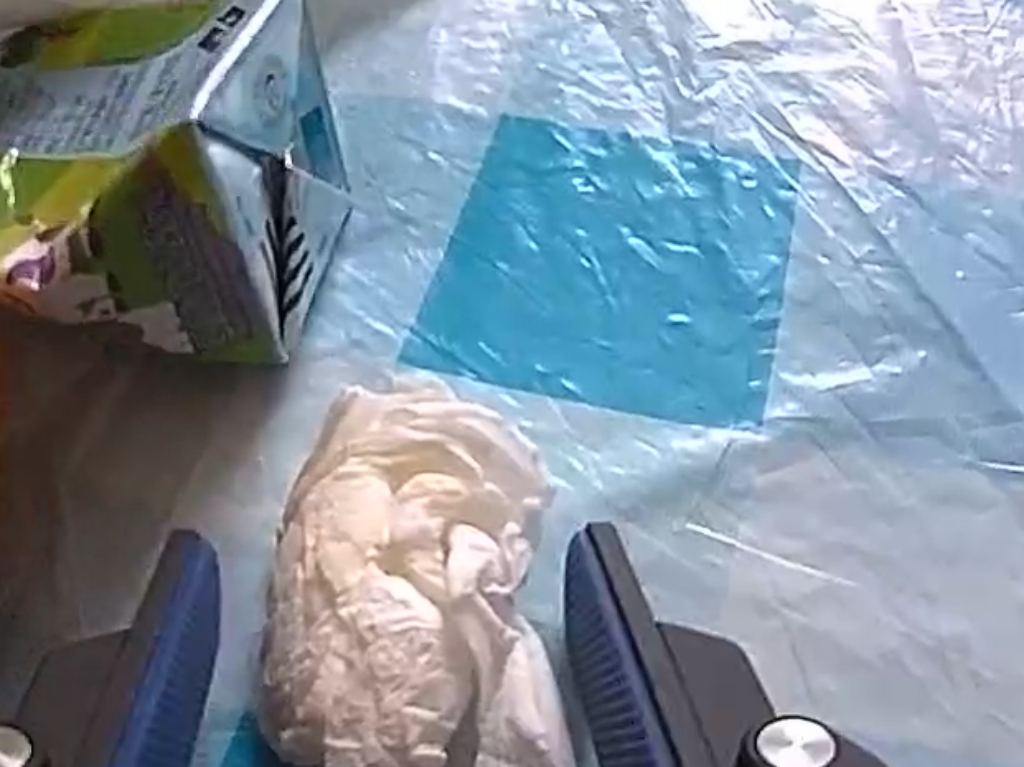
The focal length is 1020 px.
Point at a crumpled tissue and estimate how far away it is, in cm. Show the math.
Position in the image: (413, 594)
Endpoints: (263, 658), (528, 629)
Size in pixels = √((528 - 263)² + (658 - 629)²) = 267 px
Physical size ≈ 3.1 cm
Distance = focal length · physical size / size in pixels = 1020 · 3.1 / 267 = 11.8 cm
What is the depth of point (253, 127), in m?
0.136
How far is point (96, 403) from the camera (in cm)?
15.8
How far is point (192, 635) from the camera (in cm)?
10.5
